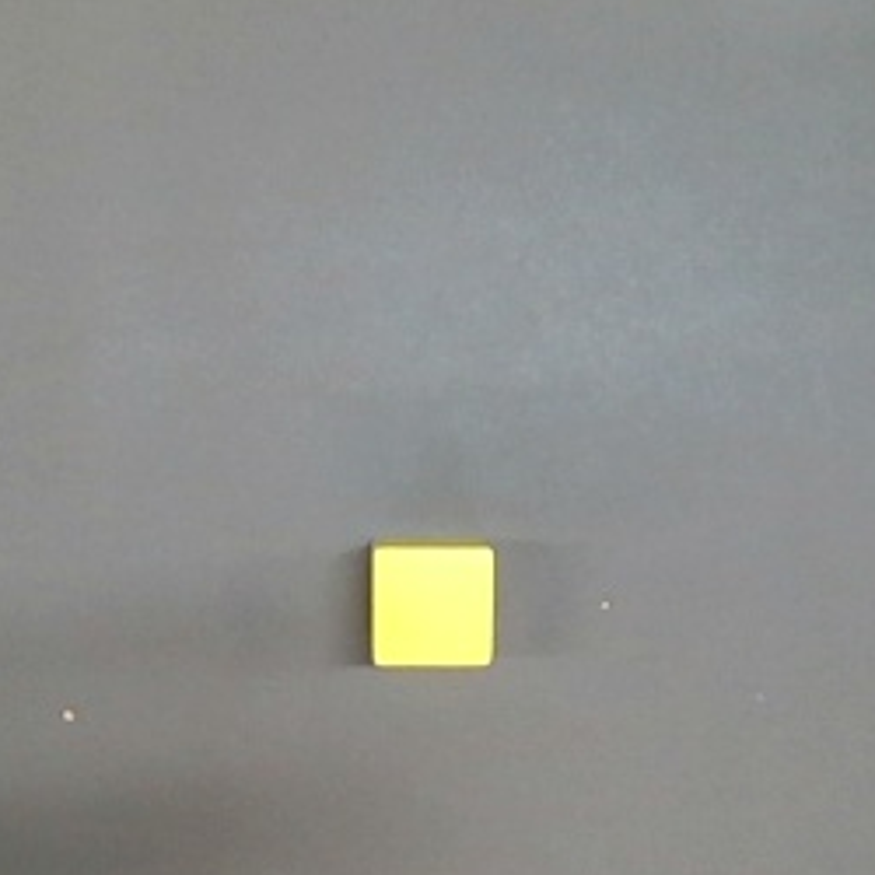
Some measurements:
What's the minimum gripper opening that fits around the yellow block located at (428, 582)?
52 millimeters
At what distance from the camera does the yellow block located at (428, 582) appear?
572 millimeters
